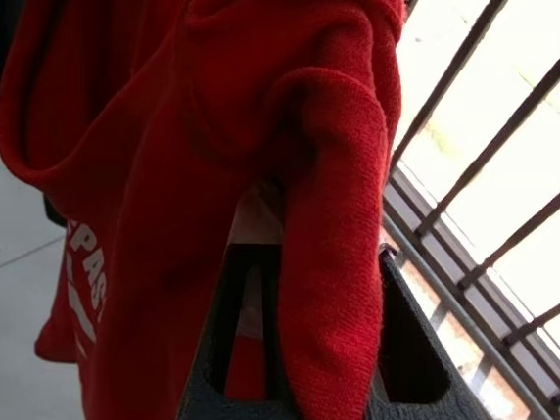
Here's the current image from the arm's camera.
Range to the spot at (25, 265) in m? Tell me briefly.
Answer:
Along the camera's viewing axis, the spot at (25, 265) is 1.39 metres out.
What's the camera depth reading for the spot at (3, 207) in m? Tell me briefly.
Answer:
Seen from the camera, the spot at (3, 207) lies at a depth of 1.46 metres.
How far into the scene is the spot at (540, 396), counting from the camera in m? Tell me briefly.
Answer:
Along the camera's viewing axis, the spot at (540, 396) is 1.09 metres out.
